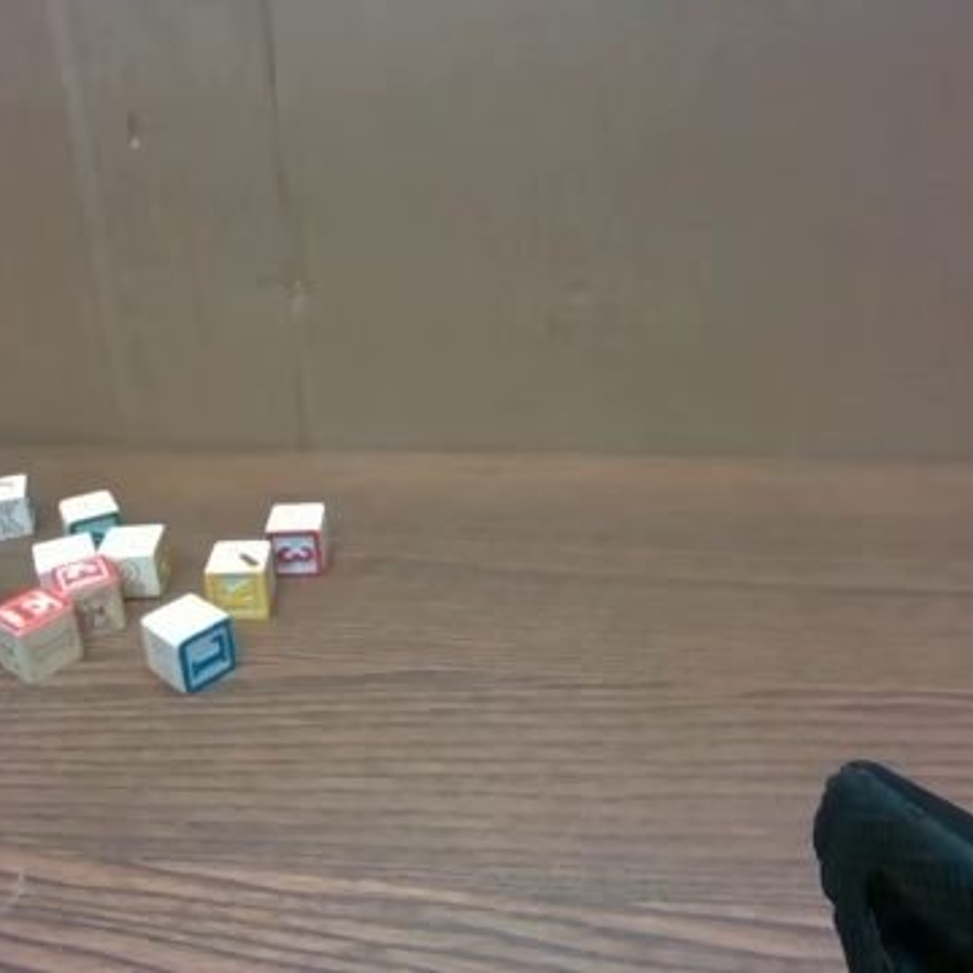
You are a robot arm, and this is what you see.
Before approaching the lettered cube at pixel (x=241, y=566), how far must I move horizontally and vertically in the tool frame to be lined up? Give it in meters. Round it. left: 0.08 m and down: 0.15 m
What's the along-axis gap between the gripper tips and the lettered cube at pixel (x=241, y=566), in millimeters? around 314 mm
